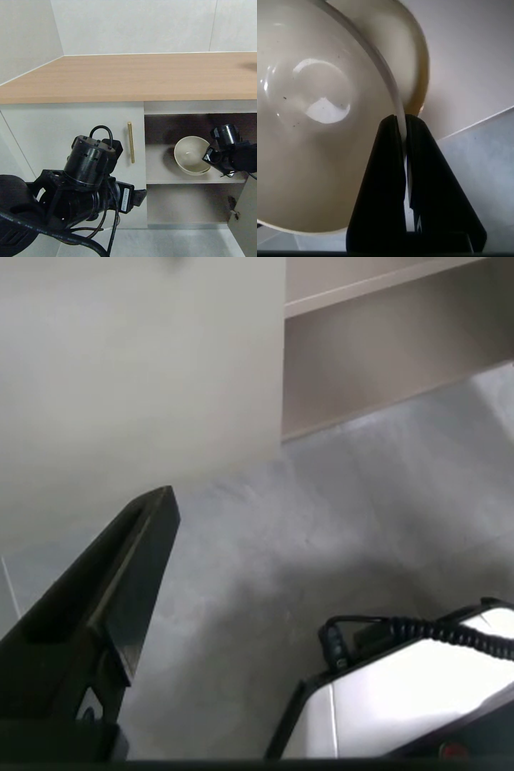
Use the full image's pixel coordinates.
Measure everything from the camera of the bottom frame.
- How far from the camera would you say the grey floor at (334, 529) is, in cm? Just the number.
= 74.0
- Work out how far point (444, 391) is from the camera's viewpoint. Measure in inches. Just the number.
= 30.5
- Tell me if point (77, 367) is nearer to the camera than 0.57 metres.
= yes
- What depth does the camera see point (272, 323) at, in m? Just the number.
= 0.336
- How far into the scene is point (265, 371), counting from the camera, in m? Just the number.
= 0.403
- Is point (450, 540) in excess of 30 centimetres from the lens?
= yes
